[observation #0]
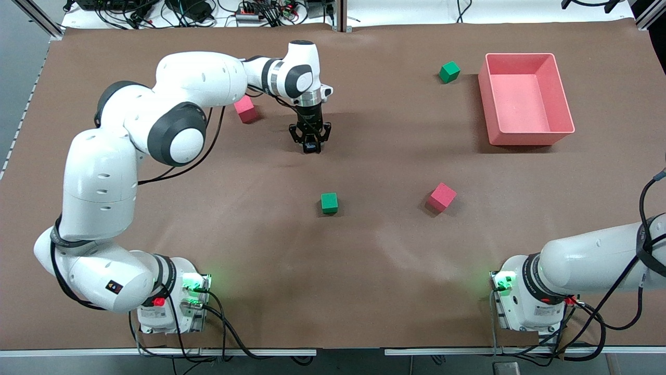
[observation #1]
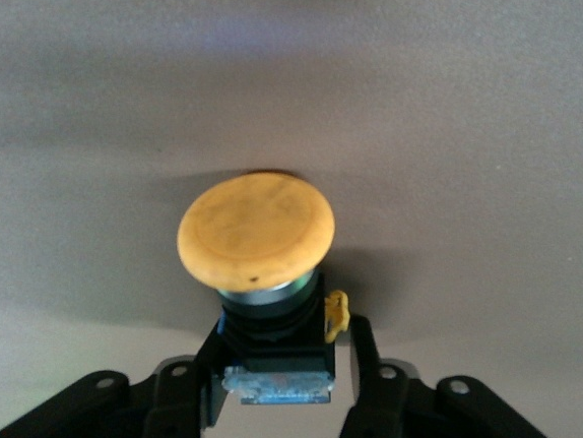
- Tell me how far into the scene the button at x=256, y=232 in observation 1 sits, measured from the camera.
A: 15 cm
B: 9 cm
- B: 9 cm
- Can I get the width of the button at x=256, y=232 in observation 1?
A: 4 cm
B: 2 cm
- A: 4 cm
